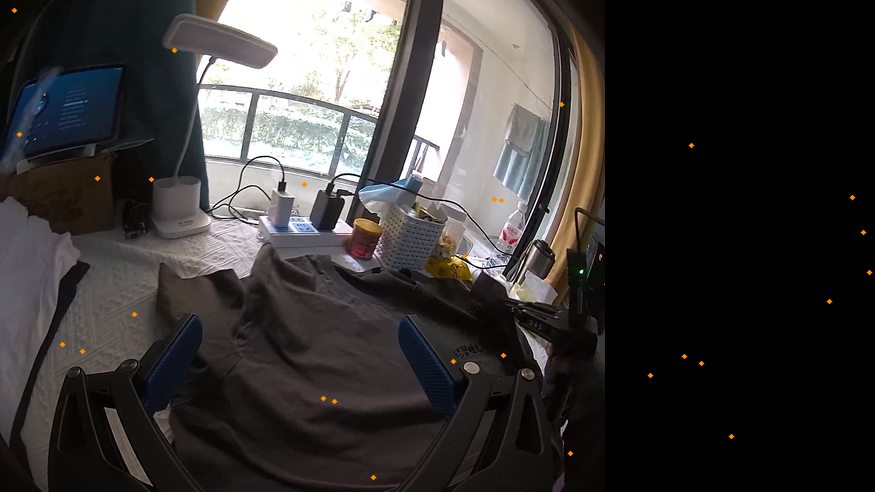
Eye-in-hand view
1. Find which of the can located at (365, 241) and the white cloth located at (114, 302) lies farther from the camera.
the can
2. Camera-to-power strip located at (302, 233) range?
0.395 m
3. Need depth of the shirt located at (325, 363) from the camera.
0.214 m
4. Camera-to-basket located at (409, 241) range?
0.368 m
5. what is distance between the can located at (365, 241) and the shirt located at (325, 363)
0.241 m
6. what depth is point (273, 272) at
0.284 m
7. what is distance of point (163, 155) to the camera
0.315 m
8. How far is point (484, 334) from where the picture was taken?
0.266 m
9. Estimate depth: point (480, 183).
1.592 m
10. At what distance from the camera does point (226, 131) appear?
1.562 m
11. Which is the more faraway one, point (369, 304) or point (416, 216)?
point (416, 216)
